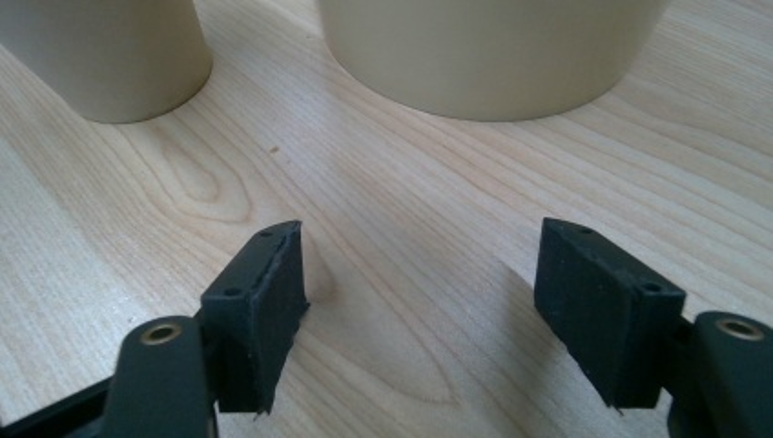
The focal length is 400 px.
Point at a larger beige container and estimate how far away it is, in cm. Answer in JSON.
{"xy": [478, 59], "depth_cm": 11.9}
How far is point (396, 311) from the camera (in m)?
0.105
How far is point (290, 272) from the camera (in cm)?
8.1
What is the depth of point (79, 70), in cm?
11.9
